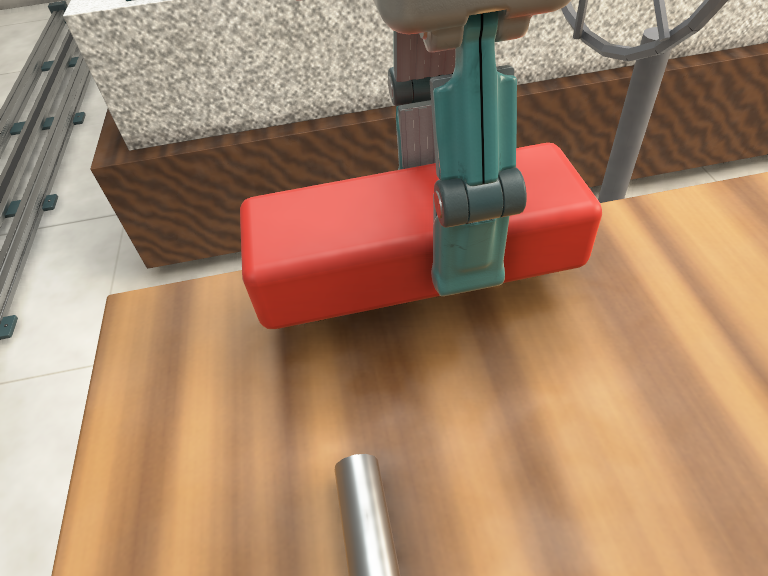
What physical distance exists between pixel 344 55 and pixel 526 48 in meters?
0.363

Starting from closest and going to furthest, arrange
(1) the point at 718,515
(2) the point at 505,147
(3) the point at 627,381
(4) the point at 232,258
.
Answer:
(2) the point at 505,147 < (1) the point at 718,515 < (3) the point at 627,381 < (4) the point at 232,258

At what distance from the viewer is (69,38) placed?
2.211 m

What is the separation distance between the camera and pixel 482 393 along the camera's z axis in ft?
0.734

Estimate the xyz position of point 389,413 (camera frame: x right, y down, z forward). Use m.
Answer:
(0.002, 0.050, 0.221)

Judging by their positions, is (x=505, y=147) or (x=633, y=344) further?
(x=633, y=344)

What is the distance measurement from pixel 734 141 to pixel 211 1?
1.204 m

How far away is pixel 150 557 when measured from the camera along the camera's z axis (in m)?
0.191

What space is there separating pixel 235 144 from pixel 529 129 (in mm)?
616

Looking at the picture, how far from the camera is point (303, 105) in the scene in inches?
43.09

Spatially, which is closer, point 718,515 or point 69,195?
point 718,515

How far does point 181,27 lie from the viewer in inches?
37.34

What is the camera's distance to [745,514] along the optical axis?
0.609 ft

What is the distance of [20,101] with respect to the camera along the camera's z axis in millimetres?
1890

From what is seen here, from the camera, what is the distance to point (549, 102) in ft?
3.770

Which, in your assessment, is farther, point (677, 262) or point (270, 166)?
point (270, 166)

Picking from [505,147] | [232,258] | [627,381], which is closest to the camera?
[505,147]

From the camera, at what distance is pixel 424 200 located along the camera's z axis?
0.218 m

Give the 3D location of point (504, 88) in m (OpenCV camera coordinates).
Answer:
(0.034, -0.056, 0.156)

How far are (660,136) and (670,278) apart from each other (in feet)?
3.884

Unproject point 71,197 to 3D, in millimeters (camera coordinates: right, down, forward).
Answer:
(-874, -253, 1547)

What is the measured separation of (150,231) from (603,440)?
3.825ft

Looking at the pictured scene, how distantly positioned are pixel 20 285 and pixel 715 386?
4.905 feet
